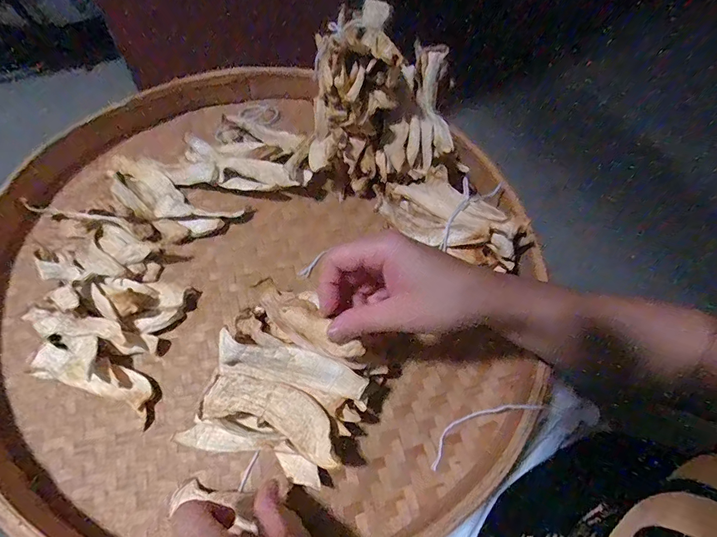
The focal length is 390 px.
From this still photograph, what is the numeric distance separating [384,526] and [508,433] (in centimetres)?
13.3

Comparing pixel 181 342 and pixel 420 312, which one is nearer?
pixel 420 312

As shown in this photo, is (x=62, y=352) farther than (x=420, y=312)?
Yes

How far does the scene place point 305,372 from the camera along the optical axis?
0.313m

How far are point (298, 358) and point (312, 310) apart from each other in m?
0.048

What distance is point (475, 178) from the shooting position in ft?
1.510

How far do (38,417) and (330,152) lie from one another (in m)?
0.369

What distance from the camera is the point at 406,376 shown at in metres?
0.373

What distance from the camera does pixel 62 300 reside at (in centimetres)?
35.1

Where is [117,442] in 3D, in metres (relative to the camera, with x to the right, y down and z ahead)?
(-0.214, 0.154, 0.343)

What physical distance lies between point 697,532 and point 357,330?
0.654 ft

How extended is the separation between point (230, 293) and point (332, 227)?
0.433 feet

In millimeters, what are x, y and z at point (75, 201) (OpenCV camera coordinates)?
(-336, -80, 460)

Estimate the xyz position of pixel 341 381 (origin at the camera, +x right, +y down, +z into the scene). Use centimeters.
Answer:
(-1.4, 9.1, 31.3)

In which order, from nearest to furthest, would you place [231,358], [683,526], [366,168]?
[683,526] < [231,358] < [366,168]

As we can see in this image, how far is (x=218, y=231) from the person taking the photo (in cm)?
42.4

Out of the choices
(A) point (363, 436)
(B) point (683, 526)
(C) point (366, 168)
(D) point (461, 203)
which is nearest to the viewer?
(B) point (683, 526)

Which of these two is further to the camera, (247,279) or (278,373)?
(247,279)

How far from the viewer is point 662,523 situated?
0.638 ft

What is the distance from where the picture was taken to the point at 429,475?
1.101 feet

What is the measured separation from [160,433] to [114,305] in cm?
12.6

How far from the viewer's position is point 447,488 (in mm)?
330

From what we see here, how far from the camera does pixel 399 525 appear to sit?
12.40 inches
